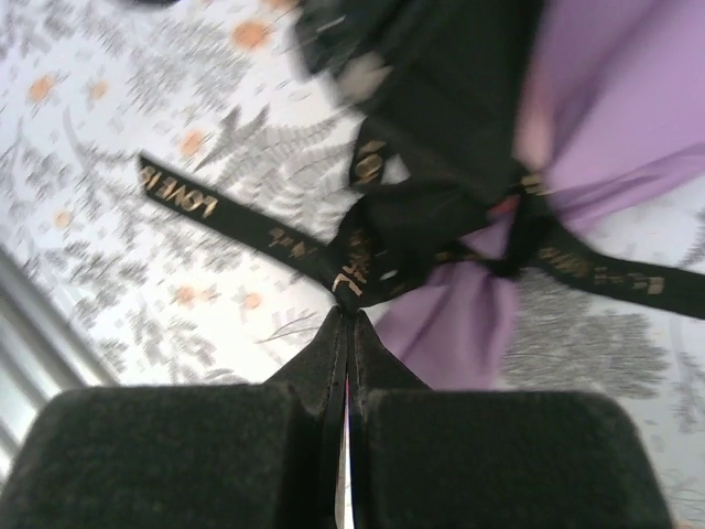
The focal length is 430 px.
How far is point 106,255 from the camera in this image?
0.269m

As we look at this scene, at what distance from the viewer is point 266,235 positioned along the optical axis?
0.858 ft

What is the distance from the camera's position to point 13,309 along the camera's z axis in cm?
27.0

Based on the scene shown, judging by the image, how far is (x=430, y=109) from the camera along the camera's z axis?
136mm

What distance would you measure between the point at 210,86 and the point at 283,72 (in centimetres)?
4.8

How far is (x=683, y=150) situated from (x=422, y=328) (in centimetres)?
13.7

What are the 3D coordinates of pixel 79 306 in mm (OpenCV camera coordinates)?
(-170, 27, 266)

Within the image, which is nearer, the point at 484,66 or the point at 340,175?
the point at 484,66

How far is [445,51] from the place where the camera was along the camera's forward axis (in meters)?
0.126

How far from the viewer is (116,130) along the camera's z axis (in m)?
0.280

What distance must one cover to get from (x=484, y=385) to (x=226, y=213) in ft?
0.579

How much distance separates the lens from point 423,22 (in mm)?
106

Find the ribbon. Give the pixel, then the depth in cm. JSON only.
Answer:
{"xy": [176, 193], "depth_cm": 27.0}

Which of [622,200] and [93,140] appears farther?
[93,140]

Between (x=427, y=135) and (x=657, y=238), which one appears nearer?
(x=427, y=135)

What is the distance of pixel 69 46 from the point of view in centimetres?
29.2

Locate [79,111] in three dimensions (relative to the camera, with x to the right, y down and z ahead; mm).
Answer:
(-182, -100, 284)

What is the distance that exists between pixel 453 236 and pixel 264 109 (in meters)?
0.152
